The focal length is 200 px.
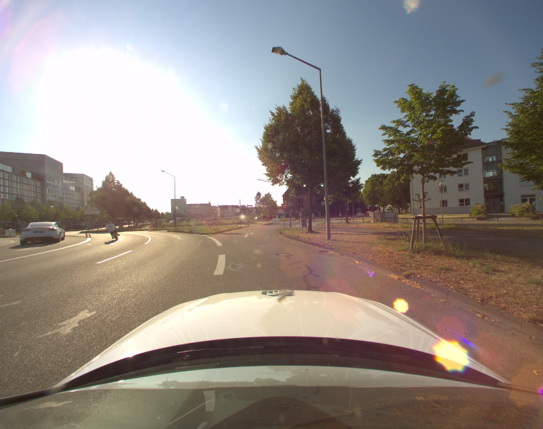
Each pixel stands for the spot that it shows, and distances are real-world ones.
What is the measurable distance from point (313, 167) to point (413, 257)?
8297mm

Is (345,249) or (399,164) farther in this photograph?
(345,249)

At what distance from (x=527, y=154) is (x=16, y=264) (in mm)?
21896

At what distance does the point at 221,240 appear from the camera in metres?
13.8

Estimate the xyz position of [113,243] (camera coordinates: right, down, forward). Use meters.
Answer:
(-11.20, 2.08, 14.02)

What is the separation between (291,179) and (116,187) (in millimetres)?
54706

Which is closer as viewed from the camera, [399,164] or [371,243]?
[399,164]

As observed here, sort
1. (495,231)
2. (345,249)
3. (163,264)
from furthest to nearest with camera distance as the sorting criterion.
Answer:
(495,231) → (345,249) → (163,264)

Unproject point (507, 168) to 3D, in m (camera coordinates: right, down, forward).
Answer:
(12.49, -2.40, 10.93)

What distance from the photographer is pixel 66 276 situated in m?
5.70

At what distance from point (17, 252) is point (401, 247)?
1922cm

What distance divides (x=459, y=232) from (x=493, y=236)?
186cm

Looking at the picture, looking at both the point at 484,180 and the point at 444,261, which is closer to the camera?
the point at 444,261

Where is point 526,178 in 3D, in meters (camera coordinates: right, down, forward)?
(11.92, -1.60, 9.64)

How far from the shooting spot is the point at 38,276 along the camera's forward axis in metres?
5.80

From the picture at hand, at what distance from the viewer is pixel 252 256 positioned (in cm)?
772

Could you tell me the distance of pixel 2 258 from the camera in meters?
9.20

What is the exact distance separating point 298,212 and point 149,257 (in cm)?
7094

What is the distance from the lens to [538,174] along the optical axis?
954cm

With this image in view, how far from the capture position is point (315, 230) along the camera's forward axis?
722 inches

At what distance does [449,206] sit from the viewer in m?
38.2

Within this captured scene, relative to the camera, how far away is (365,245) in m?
8.67

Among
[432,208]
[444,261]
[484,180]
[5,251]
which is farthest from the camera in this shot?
[432,208]
